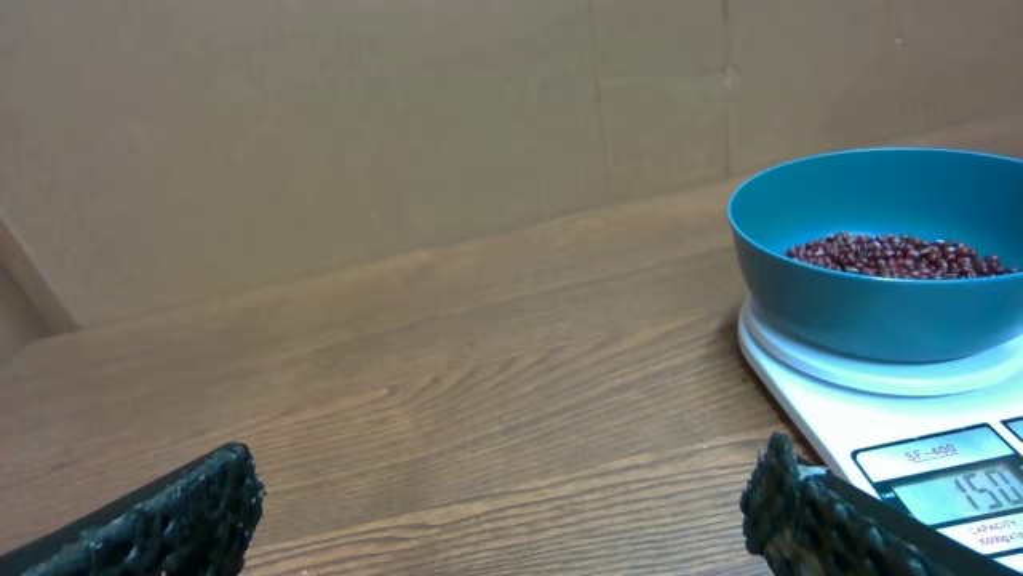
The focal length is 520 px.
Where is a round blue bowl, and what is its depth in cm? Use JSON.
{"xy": [939, 194], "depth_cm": 33.0}
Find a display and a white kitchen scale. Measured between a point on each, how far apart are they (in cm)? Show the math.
Display: at (979, 490), depth ~ 22.7 cm
White kitchen scale: at (911, 426), depth ~ 25.6 cm
Gap across the image ~ 2.2 cm
Depth gap = 25.6 - 22.7 = 2.9 cm
Distance = sqrt(gap across the image**2 + depth gap**2) = sqrt(2.2**2 + 2.9**2) = 3.6 cm
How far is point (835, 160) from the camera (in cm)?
35.3
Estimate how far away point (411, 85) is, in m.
0.539
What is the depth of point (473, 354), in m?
0.420
